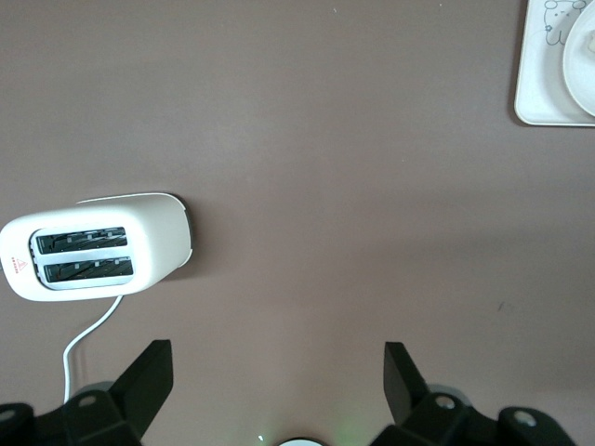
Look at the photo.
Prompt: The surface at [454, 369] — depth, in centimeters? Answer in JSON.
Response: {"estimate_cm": 66.2}

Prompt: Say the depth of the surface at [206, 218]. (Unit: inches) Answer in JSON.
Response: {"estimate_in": 24.9}

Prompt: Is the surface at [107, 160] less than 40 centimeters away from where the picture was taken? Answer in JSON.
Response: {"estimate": false}

